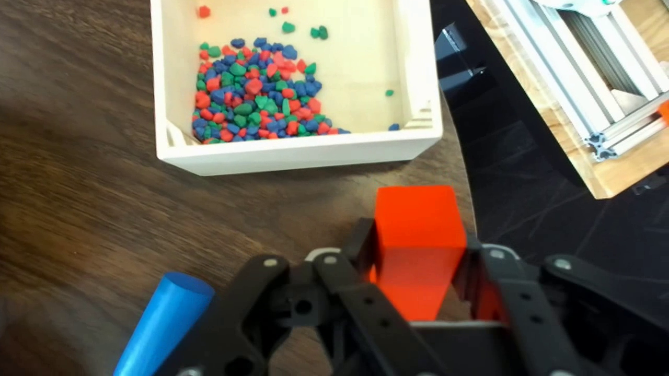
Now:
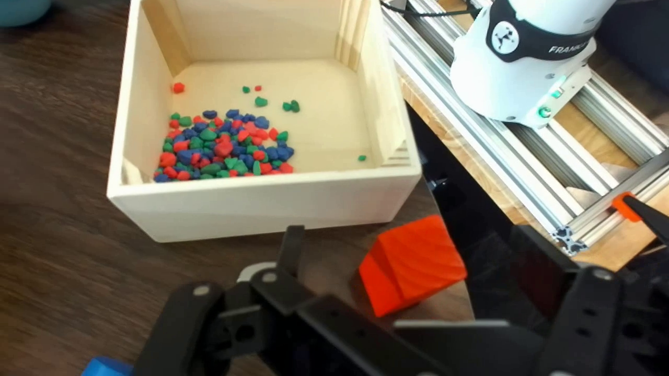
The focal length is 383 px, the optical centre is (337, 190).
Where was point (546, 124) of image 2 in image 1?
[608, 13]
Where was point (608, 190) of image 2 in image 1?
[658, 94]
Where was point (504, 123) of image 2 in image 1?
[558, 11]
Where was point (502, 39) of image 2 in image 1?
out of view
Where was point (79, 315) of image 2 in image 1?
[146, 235]
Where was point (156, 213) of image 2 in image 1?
[199, 163]
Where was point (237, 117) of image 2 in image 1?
[264, 47]
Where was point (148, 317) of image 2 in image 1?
[200, 239]
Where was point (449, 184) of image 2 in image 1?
[486, 74]
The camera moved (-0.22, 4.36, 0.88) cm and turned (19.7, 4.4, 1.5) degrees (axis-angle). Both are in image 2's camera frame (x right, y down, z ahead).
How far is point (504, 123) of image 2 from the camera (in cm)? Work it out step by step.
Match in image 1: (558, 11)
Lens distortion: small
Without the rotation = (558, 11) rotated by (-19.7, -4.4, -1.5) degrees = (500, 153)
Disparity in y = 153 - 123 = 30 px
Pixels from centre = 153 - 190 = -37 px
Depth = (focal length · move down - pixels from centre · move ahead) / disparity = (383 · 4.36 - (-37) · 0.88) / 30 = (1669.88 - (-32.56)) / 30 = 1702.44 / 30 = 56.7 cm
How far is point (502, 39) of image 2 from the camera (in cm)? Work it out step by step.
Match in image 1: out of view, so can't triangulate
Estimated depth ≈ 47.5 cm
